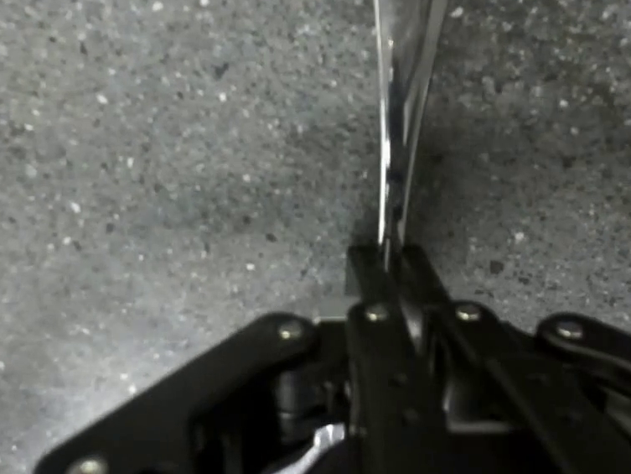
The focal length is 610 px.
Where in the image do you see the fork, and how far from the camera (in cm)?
[405, 9], 14.7 cm

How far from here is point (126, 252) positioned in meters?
0.176

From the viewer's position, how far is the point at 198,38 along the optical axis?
151 mm

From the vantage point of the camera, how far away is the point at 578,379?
0.118m

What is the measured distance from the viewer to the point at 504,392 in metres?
0.100

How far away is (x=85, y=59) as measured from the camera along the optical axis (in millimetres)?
152

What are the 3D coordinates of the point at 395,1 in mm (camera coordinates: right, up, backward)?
(19, 56, -147)

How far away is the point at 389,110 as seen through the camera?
158mm

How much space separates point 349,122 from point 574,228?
2.80 inches

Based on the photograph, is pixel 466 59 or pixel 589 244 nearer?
pixel 466 59

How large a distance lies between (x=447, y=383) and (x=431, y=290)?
25mm

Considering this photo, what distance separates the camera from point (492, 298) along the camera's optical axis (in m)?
0.188

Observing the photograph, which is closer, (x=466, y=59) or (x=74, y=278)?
(x=466, y=59)

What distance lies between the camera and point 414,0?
146 millimetres

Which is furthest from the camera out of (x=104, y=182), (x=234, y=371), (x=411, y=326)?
(x=104, y=182)

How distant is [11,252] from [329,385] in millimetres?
108

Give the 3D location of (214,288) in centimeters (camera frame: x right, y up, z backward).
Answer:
(-3.0, -1.5, -18.3)

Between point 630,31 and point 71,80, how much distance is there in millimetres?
140
